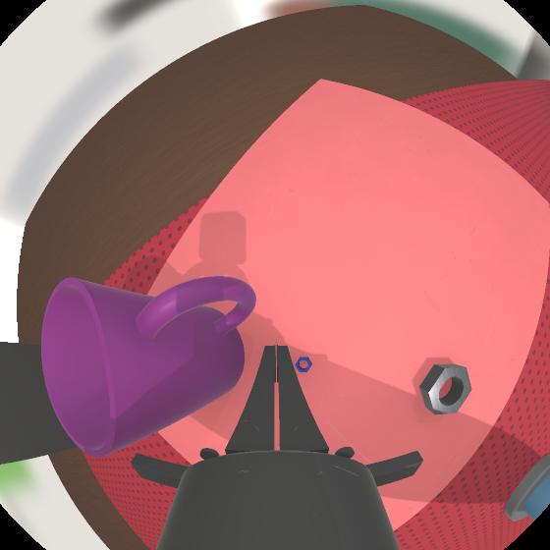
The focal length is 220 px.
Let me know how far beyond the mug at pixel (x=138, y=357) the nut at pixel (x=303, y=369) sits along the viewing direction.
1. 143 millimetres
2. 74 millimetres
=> 2
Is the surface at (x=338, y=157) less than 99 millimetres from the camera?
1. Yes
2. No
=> 2
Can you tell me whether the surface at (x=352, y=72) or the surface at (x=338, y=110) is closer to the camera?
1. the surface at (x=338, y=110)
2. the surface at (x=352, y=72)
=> 1
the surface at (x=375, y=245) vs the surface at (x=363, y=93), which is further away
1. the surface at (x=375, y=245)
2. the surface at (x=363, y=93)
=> 2
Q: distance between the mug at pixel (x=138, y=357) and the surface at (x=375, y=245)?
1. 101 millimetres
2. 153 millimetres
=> 2
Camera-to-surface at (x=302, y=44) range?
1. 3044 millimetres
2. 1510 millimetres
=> 2
